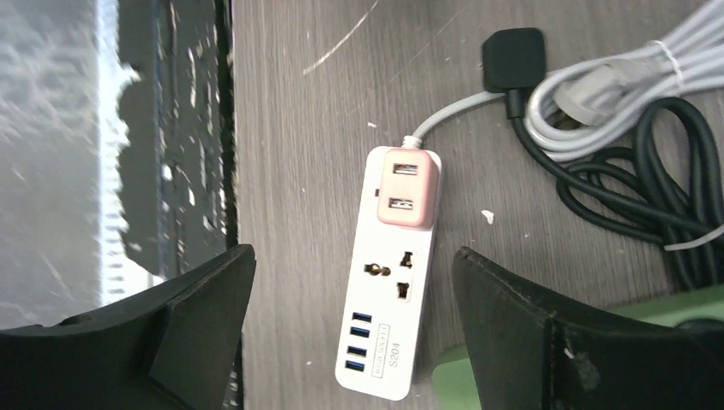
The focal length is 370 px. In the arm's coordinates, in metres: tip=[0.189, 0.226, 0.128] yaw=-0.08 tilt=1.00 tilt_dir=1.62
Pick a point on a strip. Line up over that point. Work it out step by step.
Strip: pixel (388, 299)
Spot straight below the gripper: (380, 252)
Gap right in the picture ≈ 0.005 m
Gap up in the picture ≈ -0.029 m
Picture right, in the arm's axes = (cos(yaw), sin(yaw)) = (cos(-0.08), sin(-0.08)) = (0.997, -0.080)
Picture up, in the arm's axes = (-sin(yaw), cos(yaw)) = (0.080, 0.997)
Move = gap right × picture right + gap up × picture up = 0.005 × (0.997, -0.080) + (-0.029) × (0.080, 0.997) = (0.003, -0.029) m
New position = tip + move = (0.189, 0.226) + (0.003, -0.029) = (0.192, 0.197) m
Distance to move = √(0.003² + (-0.029)²) = 0.029 m
Lined up before the move (within 0.02 m)? 0.029 ≥ 0.02, so no
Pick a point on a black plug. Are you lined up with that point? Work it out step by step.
Black plug: pixel (512, 58)
Spot straight below the gripper: (380, 252)
Gap right in the picture ≈ 0.083 m
Gap up in the picture ≈ 0.115 m
Picture right, in the arm's axes = (cos(yaw), sin(yaw)) = (cos(-0.08), sin(-0.08)) = (0.997, -0.080)
Picture up, in the arm's axes = (-sin(yaw), cos(yaw)) = (0.080, 0.997)
Move = gap right × picture right + gap up × picture up = 0.083 × (0.997, -0.080) + 0.115 × (0.080, 0.997) = (0.092, 0.108) m
New position = tip + move = (0.189, 0.226) + (0.092, 0.108) = (0.281, 0.334) m
Distance to move = √(0.092² + 0.108²) = 0.142 m
Lined up (within 0.02 m)? 0.142 ≥ 0.02, so no
